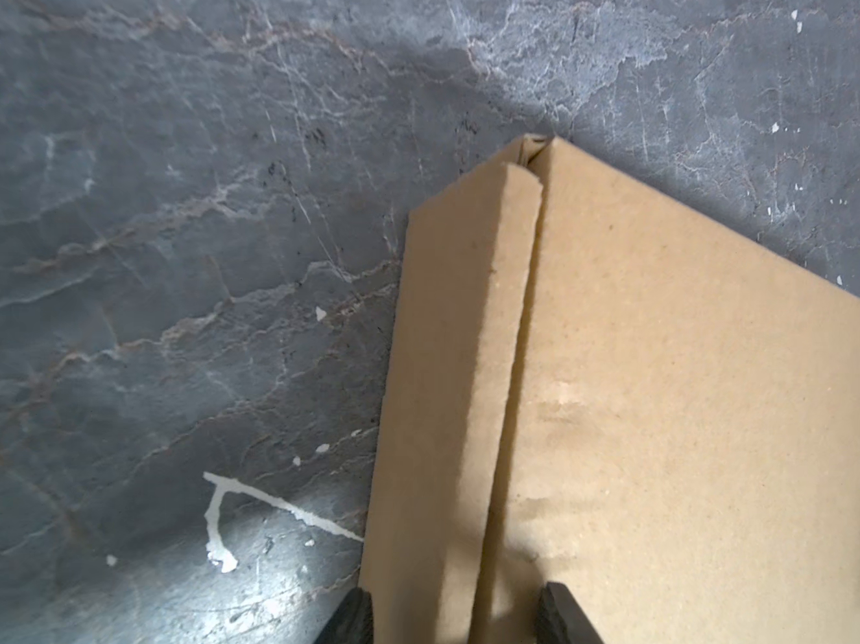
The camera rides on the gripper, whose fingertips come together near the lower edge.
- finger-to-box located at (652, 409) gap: 6.6 centimeters
